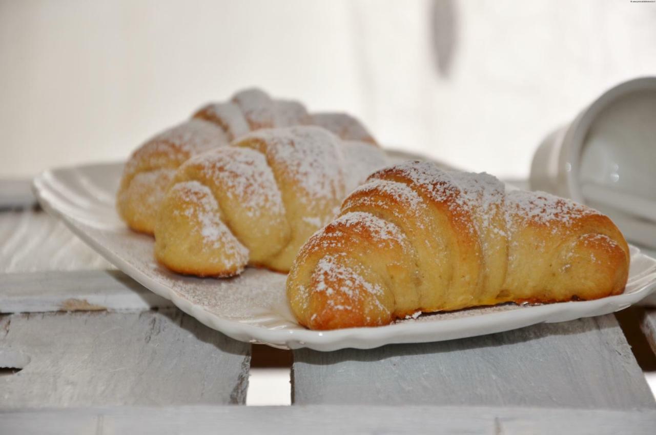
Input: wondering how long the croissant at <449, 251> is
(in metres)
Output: around 0.123 m
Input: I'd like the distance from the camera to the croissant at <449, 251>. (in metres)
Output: Roughly 0.383 m from the viewpoint.
